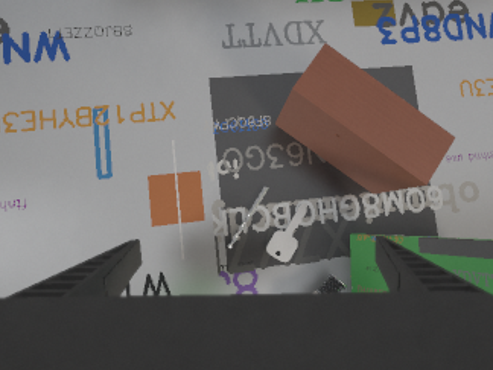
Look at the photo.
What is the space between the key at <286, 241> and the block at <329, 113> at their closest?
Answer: about 0.04 m
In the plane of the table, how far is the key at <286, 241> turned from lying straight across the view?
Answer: about 58 degrees
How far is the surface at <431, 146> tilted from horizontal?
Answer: about 0 degrees
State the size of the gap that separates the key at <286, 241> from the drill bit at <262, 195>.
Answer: about 0.02 m
